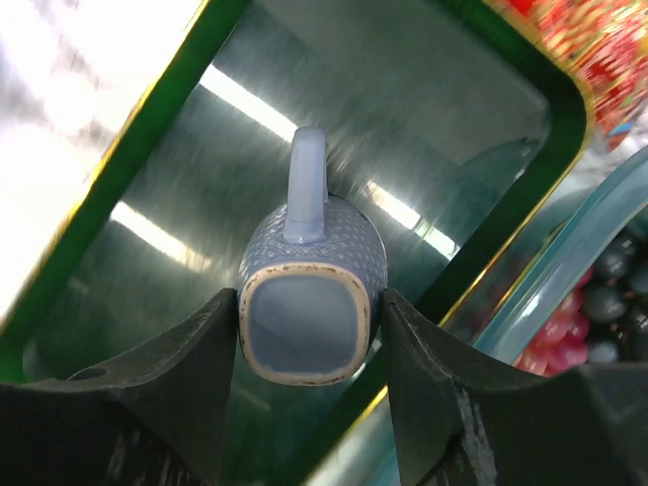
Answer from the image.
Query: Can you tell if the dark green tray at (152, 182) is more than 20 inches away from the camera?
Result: no
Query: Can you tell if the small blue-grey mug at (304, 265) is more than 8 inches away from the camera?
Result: no
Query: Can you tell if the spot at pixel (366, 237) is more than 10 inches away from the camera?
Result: no
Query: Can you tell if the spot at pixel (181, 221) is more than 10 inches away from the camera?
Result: no
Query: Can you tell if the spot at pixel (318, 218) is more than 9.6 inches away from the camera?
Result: no
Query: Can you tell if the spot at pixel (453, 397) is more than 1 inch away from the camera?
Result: yes
